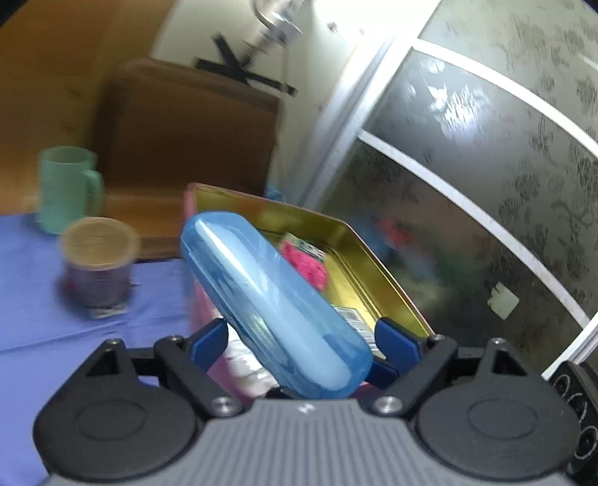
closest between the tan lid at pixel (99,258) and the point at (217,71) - The tan lid at pixel (99,258).
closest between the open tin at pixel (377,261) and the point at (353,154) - The open tin at pixel (377,261).
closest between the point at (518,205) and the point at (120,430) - The point at (120,430).
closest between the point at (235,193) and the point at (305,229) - The point at (235,193).
